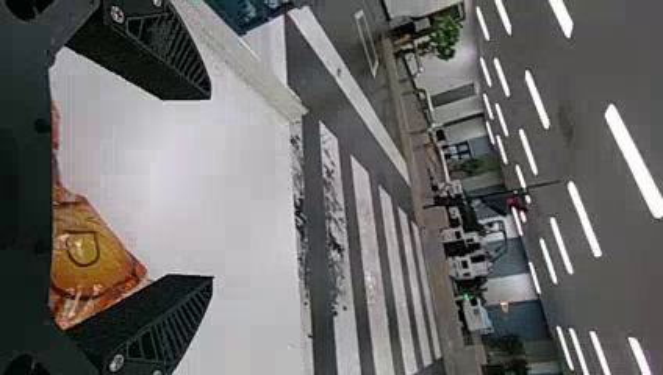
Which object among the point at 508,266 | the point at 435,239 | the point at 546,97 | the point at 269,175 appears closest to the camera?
the point at 269,175

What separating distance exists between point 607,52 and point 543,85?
2644 millimetres

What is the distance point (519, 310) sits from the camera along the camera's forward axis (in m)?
13.19

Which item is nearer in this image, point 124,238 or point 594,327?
point 124,238

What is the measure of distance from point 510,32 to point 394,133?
3.66 meters

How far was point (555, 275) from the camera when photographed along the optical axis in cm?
898.8

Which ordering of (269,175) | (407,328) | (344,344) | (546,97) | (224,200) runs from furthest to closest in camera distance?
(546,97) → (407,328) → (344,344) → (269,175) → (224,200)

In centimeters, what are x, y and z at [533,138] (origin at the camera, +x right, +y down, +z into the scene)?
(441.2, -107.0, 755.6)

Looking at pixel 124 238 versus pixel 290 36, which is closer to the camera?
pixel 124 238

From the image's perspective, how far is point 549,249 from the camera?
28.903 ft

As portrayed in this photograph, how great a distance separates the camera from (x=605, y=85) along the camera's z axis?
147.59 inches

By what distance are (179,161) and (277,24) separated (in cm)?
52.1

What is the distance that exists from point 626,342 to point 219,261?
6.87m

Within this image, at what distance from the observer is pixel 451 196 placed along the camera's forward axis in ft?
29.05

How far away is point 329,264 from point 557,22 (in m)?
4.83

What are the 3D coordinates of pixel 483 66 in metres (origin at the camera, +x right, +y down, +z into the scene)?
(5.005, -4.078, 11.497)

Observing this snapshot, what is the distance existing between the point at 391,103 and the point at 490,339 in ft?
35.54

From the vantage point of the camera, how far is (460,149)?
1547.8cm

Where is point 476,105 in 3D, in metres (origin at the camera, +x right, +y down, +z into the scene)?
(6.134, -3.554, 14.909)

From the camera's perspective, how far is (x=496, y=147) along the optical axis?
14.17 meters

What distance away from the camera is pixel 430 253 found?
22.239 ft

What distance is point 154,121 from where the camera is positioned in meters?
0.40

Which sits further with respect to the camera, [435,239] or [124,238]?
[435,239]
